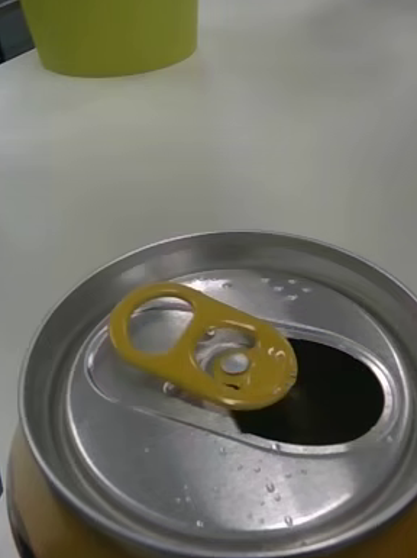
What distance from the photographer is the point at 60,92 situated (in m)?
0.51

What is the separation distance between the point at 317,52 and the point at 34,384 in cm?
55.4

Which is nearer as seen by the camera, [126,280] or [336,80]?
[126,280]

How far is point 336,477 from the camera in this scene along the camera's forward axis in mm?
64

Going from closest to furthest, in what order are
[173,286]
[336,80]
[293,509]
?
[293,509] → [173,286] → [336,80]

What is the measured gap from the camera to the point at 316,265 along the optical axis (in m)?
0.09

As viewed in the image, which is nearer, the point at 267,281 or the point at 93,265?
the point at 267,281

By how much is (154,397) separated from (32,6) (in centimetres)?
52.7

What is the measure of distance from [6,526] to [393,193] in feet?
0.90

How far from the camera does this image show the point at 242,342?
0.258 ft

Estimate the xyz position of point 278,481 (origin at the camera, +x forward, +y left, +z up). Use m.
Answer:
(0.063, -0.008, -0.023)

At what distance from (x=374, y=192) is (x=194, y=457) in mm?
309

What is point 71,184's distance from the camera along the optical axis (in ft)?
1.23

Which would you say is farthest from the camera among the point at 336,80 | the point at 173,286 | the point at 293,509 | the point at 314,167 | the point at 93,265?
the point at 336,80

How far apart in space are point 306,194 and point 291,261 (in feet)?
0.88

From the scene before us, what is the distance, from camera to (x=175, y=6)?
524 millimetres

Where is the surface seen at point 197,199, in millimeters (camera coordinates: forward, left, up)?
(351, 7, 48)

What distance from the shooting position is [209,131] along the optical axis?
0.43 metres

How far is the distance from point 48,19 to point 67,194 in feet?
0.77

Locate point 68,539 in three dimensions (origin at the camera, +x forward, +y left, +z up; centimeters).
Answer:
(6.4, 1.6, -3.0)

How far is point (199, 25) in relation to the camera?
0.66 meters

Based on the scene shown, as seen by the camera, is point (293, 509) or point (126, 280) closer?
point (293, 509)

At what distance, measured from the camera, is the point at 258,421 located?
7.1cm
